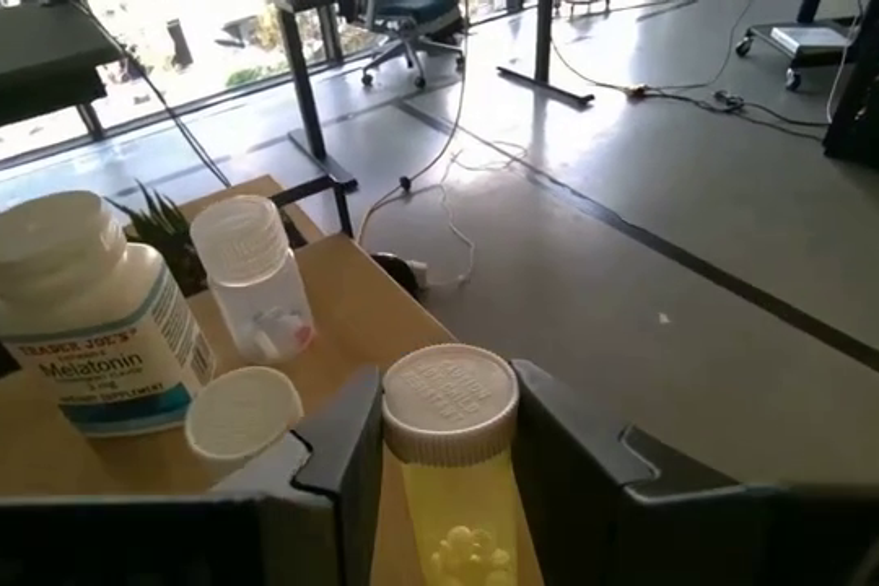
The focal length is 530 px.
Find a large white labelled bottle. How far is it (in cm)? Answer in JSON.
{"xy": [88, 316], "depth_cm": 15.8}
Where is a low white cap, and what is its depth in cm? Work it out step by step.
Position in the image: (241, 412)
Endpoints: (189, 447), (290, 383)
Size in pixels = √((290 − 189)² + (447 − 383)²) = 120 px
Actual size ≈ 2.5 cm
Distance from the camera = focal length × actual size ÷ size in pixels = 530 × 2.5 ÷ 120 = 11.0 cm
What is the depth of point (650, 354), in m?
1.454
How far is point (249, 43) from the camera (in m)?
3.321
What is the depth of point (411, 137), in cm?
263.2
